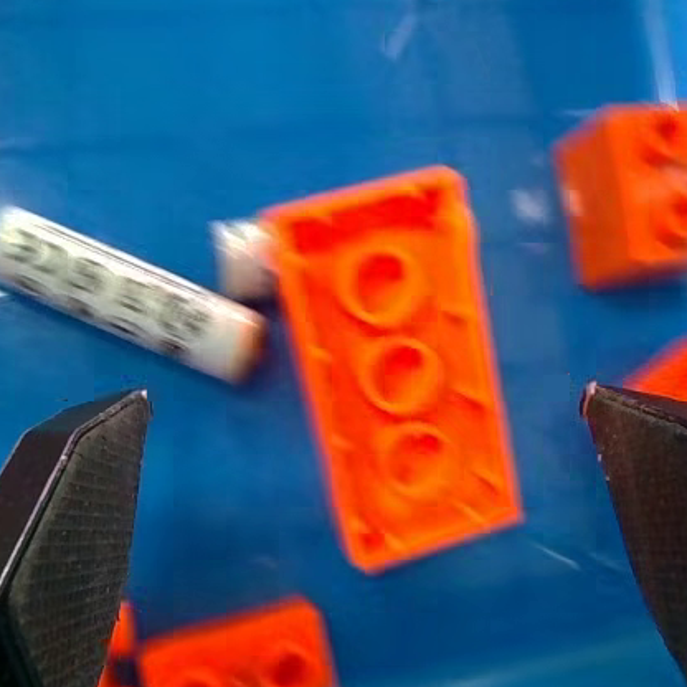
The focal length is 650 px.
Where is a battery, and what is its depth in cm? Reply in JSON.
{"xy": [75, 274], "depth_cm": 12.4}
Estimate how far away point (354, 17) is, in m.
0.15
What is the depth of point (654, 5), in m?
0.16
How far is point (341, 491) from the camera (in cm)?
11.2
